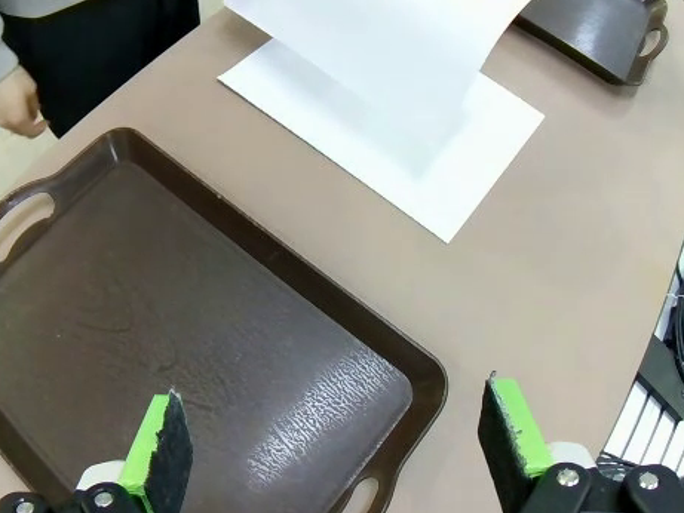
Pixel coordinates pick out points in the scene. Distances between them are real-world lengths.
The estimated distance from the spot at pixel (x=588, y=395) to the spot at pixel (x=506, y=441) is 38.0 cm.
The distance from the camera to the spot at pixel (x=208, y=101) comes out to 52.6 cm.
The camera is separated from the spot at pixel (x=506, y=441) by 11.5 cm.
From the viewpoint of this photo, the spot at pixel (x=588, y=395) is 43.7 cm away.
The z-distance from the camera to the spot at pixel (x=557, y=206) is 51.5 cm.
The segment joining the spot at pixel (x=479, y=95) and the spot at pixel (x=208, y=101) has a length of 29.5 cm.
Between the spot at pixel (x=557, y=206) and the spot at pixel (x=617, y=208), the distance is 7.9 cm.
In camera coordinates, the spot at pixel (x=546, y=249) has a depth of 49.3 cm.
